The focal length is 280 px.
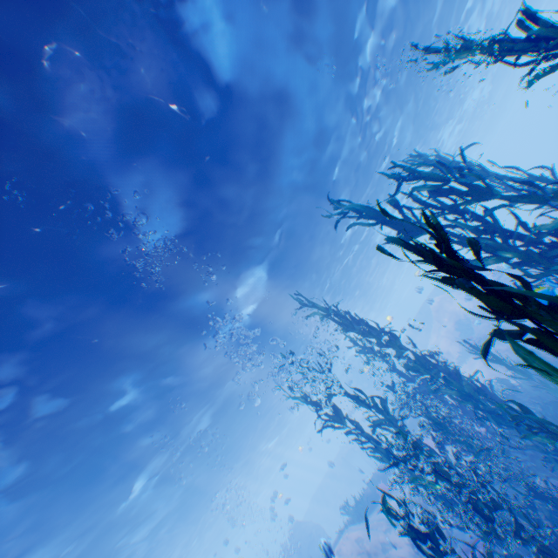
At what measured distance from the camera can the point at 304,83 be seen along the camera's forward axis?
32.7ft

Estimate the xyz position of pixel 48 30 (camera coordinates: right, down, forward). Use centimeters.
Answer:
(-396, -428, 479)

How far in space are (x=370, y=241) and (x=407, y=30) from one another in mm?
15245

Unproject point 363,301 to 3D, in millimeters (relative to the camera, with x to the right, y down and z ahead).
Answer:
(10979, 2901, 36406)

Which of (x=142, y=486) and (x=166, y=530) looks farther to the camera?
(x=166, y=530)

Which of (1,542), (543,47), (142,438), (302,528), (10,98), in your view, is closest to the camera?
(543,47)

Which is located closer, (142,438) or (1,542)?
(1,542)

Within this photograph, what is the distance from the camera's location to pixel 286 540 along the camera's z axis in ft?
80.9

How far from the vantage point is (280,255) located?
14.5m

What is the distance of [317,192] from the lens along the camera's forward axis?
1431 centimetres

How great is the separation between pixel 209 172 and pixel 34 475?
1136 cm

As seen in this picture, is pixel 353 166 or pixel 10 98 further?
pixel 353 166

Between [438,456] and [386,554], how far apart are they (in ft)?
27.6

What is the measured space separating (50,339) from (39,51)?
6.39m

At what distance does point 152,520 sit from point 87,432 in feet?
42.6

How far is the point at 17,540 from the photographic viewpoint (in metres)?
9.91

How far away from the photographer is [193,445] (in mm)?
17438

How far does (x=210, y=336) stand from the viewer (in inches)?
515

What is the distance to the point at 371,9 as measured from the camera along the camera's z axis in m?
10.8

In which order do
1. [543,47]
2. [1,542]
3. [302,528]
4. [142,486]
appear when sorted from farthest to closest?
[302,528] > [142,486] > [1,542] > [543,47]

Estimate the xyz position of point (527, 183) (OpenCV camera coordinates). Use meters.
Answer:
(4.26, -1.63, 4.77)

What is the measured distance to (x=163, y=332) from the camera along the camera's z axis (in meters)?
10.5

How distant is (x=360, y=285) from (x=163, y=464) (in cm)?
2401
